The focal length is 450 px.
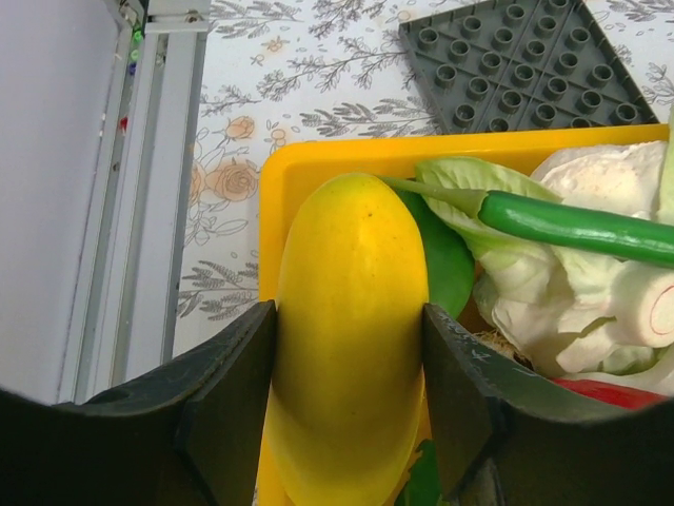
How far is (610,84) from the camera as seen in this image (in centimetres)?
29.0

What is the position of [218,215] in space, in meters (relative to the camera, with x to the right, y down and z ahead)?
(-0.073, -0.023, 0.283)

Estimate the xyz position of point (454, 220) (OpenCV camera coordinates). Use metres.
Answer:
(0.048, -0.013, 0.185)

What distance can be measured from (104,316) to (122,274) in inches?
1.11

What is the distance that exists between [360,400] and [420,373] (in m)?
0.025

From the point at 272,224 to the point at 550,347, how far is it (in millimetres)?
134

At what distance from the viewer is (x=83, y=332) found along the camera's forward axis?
295mm

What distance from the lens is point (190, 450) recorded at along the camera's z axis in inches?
2.89

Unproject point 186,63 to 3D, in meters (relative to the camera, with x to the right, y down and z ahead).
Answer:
(-0.110, -0.138, 0.335)

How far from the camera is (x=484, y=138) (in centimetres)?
21.9

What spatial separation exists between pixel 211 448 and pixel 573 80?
31.1 centimetres

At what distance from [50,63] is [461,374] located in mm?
310

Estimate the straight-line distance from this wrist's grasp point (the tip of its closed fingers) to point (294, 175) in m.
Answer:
0.097

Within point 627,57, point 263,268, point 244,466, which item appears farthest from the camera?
point 627,57

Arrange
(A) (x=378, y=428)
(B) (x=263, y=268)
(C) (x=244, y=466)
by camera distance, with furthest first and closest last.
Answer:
(B) (x=263, y=268), (A) (x=378, y=428), (C) (x=244, y=466)

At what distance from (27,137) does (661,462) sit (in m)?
0.318

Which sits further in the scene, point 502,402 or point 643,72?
point 643,72

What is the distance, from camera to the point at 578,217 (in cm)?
16.1

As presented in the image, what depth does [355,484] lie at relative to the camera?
134 millimetres

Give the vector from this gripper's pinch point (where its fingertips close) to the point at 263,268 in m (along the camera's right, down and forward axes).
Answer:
(-0.036, -0.013, 0.056)

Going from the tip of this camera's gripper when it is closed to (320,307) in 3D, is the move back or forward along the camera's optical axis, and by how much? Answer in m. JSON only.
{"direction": "back", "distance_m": 0.020}

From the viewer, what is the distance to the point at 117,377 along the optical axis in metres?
0.273

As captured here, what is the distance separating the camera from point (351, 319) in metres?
0.127

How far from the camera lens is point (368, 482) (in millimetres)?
135

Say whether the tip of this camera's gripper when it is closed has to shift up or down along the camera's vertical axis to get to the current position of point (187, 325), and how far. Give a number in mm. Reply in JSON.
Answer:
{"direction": "down", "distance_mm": 21}

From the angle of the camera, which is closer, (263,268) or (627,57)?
(263,268)

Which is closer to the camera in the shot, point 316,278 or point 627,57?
point 316,278
